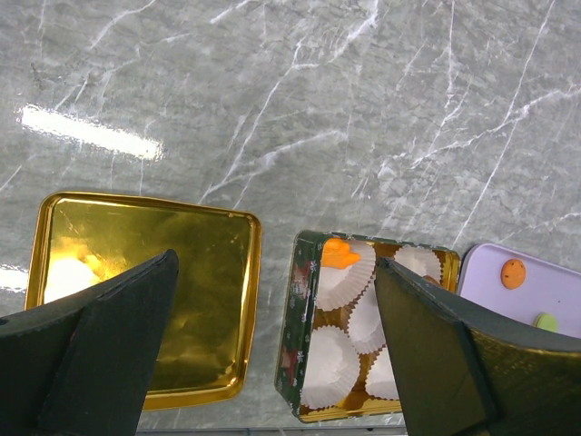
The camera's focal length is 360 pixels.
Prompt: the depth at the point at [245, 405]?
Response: around 34.6 centimetres

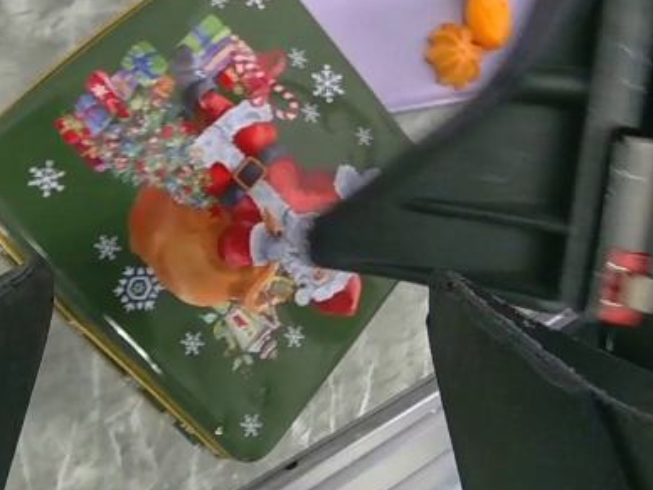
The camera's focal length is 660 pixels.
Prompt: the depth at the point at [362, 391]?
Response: around 40.2 centimetres

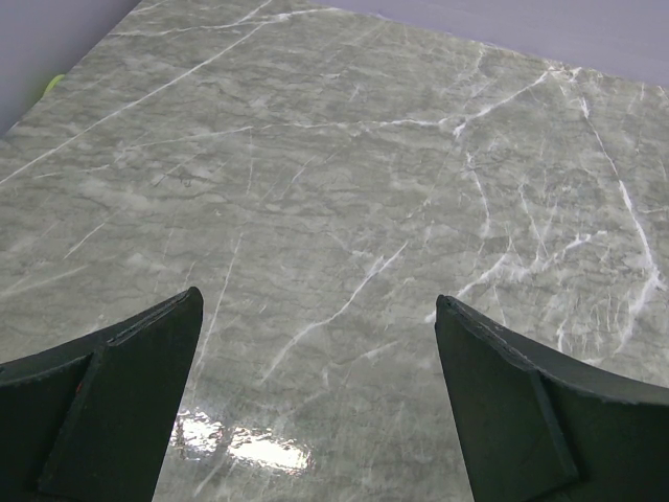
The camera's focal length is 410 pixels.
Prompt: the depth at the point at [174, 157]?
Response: around 29.2 centimetres

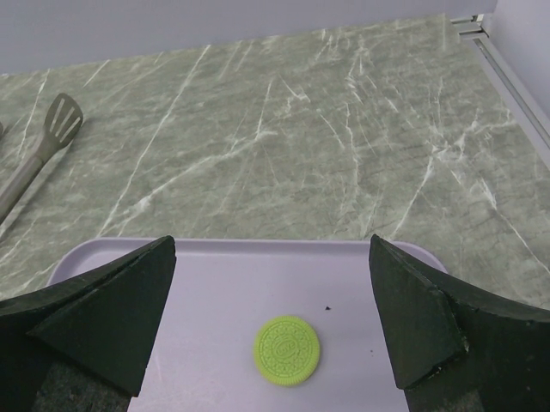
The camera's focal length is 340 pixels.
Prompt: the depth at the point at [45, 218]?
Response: around 32.6 centimetres

